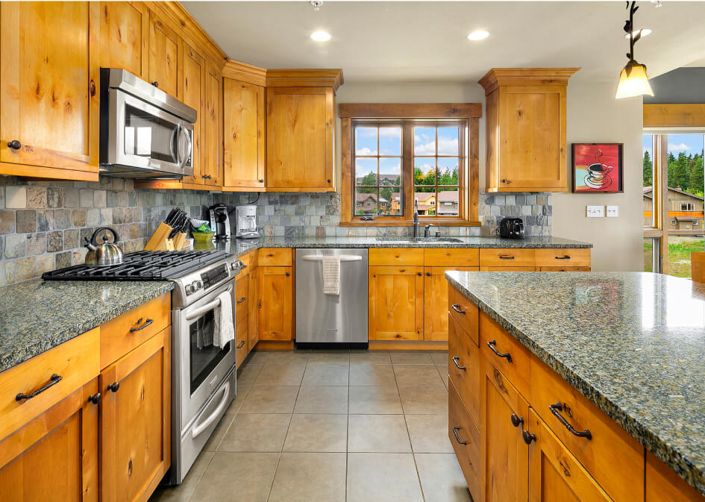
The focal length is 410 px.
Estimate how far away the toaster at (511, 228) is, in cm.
386.1
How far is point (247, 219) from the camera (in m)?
3.844
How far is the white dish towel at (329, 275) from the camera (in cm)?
338.9
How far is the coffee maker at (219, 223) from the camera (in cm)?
373.8
